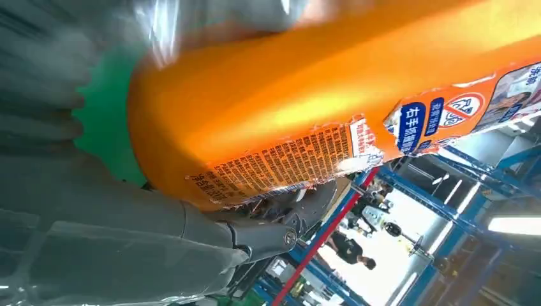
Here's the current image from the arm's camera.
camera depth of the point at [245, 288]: 1043 mm
